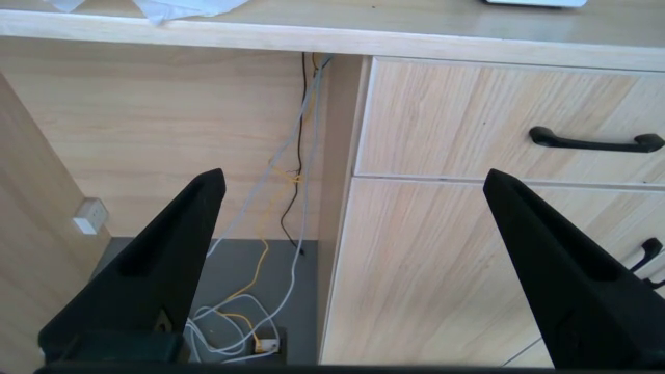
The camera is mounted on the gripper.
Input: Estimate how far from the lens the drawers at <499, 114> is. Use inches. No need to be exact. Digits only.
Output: 12
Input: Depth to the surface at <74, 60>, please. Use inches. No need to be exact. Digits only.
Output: 29
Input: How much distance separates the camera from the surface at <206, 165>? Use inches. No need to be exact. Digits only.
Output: 38
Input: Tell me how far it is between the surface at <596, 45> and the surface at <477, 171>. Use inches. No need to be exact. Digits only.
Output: 6
